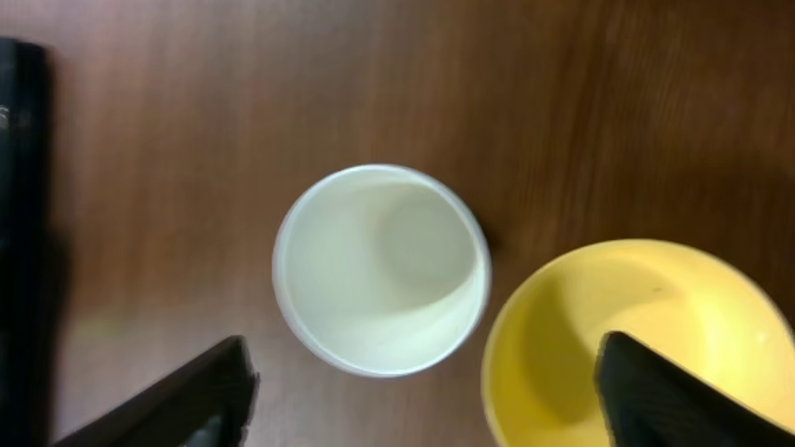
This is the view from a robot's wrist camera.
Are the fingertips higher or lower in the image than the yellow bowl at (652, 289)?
Lower.
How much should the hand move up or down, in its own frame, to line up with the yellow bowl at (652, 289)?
2.5 inches down.
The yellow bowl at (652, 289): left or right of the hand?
Right.
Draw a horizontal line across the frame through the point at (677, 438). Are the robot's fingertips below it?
No.
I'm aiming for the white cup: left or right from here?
Left.
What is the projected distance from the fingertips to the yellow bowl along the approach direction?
4.2 inches.
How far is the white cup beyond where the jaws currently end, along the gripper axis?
5.4 inches.
